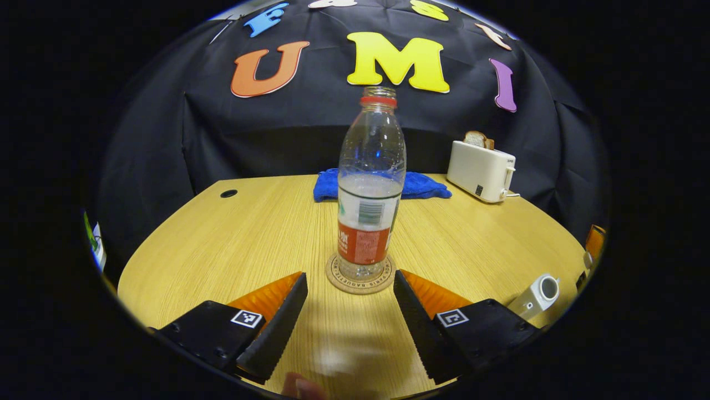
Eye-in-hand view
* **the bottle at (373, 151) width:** 5 cm
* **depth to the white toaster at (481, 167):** 35 cm
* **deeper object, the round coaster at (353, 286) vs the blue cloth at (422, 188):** the blue cloth
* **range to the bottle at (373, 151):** 12 cm
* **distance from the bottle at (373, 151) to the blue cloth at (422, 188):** 31 cm
